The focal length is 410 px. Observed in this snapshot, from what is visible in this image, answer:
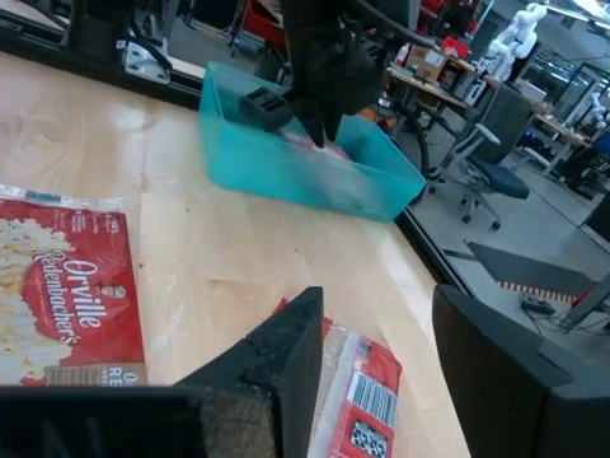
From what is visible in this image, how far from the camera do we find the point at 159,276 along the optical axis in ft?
0.942

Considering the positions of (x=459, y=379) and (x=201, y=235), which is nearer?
(x=459, y=379)

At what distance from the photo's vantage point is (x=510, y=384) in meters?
0.065

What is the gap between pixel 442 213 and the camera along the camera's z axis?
3098 millimetres

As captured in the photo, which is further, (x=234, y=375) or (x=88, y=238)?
(x=88, y=238)

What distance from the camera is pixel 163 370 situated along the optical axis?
0.232 meters

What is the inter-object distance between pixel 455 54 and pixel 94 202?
377.2 centimetres

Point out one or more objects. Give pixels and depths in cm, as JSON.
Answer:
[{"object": "bag", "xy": [32, 299], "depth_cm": 22.2}]

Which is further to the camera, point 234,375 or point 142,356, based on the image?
point 142,356

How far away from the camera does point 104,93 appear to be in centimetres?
47.0

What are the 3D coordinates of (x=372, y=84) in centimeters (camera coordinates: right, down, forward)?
(6.7, -14.1, 39.8)

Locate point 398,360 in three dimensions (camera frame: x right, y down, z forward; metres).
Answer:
(0.074, 0.103, 0.316)

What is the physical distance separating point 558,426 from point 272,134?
1.267 ft

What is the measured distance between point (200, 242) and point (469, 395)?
28.0cm

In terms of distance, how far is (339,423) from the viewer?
232 millimetres

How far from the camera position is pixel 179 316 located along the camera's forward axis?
267mm

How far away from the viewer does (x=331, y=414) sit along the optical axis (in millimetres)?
235

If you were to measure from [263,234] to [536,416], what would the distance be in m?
0.330
